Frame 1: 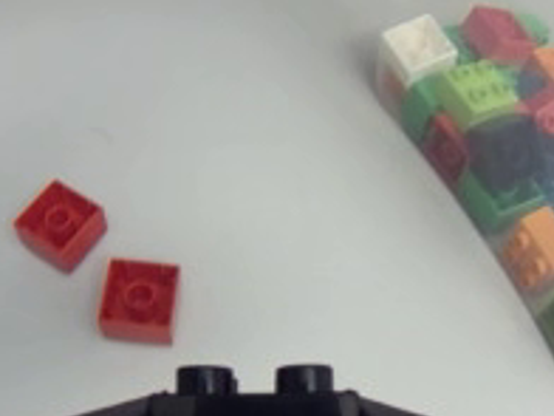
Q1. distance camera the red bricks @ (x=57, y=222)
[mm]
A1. 298

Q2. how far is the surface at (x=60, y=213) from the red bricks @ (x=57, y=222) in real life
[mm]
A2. 5

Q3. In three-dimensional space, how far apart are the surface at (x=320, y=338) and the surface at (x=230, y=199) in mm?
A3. 87

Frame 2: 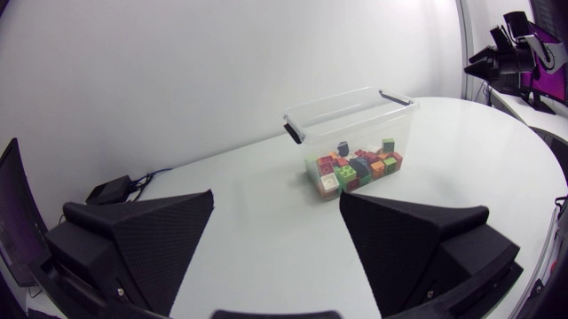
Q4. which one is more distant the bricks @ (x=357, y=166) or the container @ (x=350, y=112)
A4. container

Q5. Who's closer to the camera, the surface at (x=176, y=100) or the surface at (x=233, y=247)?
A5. surface at (x=233, y=247)

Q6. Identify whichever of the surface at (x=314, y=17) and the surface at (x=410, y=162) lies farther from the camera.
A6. surface at (x=314, y=17)

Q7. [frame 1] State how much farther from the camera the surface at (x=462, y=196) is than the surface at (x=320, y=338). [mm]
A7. 44

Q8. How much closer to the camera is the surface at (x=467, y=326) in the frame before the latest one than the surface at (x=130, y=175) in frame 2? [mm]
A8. 417

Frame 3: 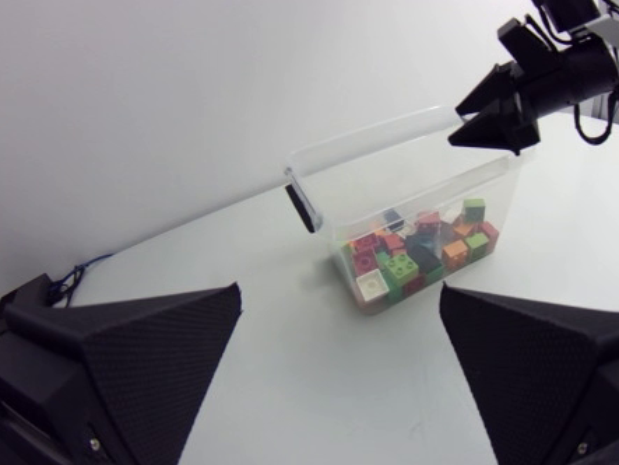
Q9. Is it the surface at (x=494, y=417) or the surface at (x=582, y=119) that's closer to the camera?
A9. surface at (x=494, y=417)

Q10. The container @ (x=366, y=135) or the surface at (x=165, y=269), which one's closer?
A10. container @ (x=366, y=135)

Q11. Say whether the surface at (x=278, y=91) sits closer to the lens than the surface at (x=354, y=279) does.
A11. no

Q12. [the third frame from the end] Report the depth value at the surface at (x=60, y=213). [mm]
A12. 296

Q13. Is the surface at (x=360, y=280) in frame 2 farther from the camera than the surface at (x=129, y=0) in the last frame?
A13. no

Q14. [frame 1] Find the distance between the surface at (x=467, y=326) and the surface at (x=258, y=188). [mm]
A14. 128

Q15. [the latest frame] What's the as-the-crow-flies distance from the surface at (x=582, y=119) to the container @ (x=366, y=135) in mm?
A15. 799

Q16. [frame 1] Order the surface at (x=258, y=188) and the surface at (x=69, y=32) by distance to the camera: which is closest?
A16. surface at (x=258, y=188)

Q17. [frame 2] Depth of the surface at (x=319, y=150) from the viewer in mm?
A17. 351

